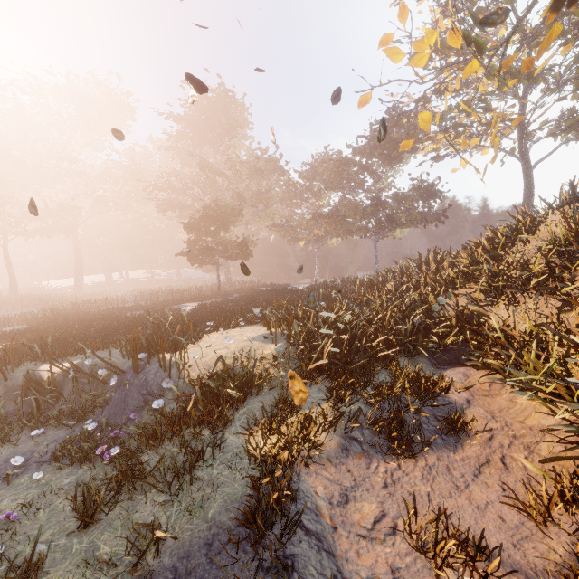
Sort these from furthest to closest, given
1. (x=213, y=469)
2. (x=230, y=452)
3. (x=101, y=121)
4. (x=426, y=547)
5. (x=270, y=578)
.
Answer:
(x=101, y=121) → (x=230, y=452) → (x=213, y=469) → (x=426, y=547) → (x=270, y=578)

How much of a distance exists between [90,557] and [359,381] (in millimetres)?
5525

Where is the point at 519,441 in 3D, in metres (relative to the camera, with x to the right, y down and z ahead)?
(4.12, 2.73, 5.18)

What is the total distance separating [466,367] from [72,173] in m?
52.5

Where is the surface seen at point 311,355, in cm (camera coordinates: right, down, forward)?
(65, 191, 843)

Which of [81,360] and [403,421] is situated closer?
[403,421]

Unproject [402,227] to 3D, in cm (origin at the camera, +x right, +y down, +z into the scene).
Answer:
(1232, -678, 3167)

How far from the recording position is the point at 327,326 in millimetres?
10086

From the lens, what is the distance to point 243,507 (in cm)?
399

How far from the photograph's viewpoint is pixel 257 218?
44.4 m

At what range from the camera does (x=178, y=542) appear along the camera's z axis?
12.3 feet

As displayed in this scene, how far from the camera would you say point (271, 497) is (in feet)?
12.2

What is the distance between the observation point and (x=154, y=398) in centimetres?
716

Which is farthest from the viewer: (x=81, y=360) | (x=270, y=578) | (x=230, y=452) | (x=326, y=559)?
(x=81, y=360)

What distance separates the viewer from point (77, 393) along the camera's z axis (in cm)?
820

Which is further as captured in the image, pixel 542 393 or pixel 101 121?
pixel 101 121

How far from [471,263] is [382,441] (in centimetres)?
803

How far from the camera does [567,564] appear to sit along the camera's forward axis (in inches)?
129

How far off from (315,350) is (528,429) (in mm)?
5253

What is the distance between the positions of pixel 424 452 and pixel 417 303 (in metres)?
6.53

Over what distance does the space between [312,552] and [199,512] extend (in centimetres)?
168

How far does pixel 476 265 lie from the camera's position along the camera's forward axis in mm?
10625

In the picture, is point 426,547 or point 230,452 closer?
point 426,547
